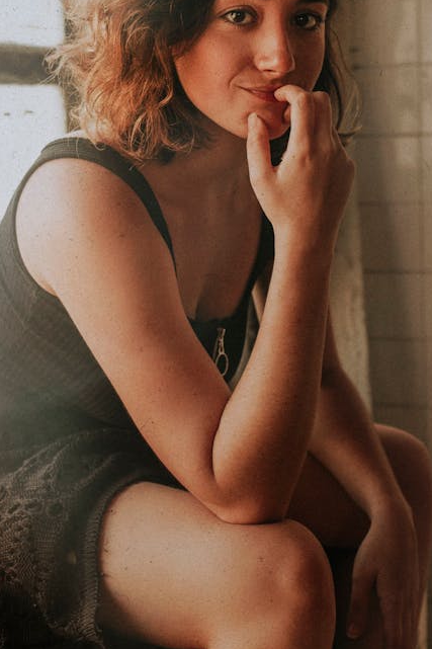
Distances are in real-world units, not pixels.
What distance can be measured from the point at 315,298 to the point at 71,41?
76 cm

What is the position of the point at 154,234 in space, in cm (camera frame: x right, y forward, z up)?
(-6, 106, 8)

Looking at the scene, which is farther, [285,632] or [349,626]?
[349,626]

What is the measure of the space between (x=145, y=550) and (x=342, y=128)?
4.52 ft

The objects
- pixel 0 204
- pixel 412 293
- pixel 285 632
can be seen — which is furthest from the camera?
pixel 412 293

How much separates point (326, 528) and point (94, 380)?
329 mm

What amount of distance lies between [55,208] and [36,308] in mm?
112

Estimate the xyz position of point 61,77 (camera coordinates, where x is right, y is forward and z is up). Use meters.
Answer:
(-0.23, 1.71, 0.36)

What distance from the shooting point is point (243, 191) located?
132 cm

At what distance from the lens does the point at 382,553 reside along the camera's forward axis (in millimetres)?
1253

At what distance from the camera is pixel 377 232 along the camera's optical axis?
2438 millimetres

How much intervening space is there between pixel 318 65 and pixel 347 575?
0.56 metres

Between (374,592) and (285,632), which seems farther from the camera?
(374,592)

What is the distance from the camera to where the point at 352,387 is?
1395mm

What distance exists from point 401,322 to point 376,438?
3.74ft

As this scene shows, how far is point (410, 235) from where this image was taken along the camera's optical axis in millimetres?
2412

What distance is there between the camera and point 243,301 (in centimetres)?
137

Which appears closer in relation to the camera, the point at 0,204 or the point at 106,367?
the point at 106,367

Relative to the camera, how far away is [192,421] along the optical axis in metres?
1.01

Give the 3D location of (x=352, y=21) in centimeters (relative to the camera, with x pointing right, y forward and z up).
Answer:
(28, 238, 62)

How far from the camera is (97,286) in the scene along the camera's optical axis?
103 centimetres

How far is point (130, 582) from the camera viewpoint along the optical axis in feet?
3.34

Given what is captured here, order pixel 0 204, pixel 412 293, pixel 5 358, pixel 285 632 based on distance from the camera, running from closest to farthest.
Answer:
pixel 285 632 < pixel 5 358 < pixel 0 204 < pixel 412 293
